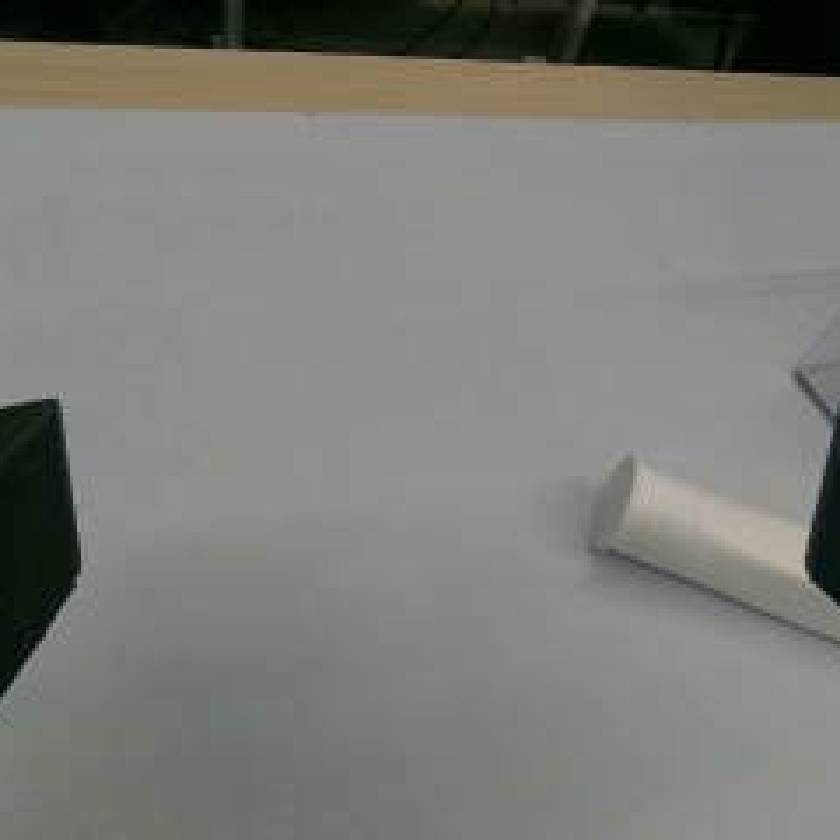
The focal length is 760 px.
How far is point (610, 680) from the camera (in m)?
0.186
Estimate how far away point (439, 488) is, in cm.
21.4
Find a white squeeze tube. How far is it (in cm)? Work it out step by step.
Location: (673, 526)
Endpoints: (738, 599), (771, 514)
Size in pixels = √((771 − 738)² + (599 − 514)²) = 91 px
Actual size ≈ 2.4 cm
Depth = focal length × actual size / size in pixels = 760 × 2.4 / 91 = 20.0 cm
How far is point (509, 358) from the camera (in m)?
0.254
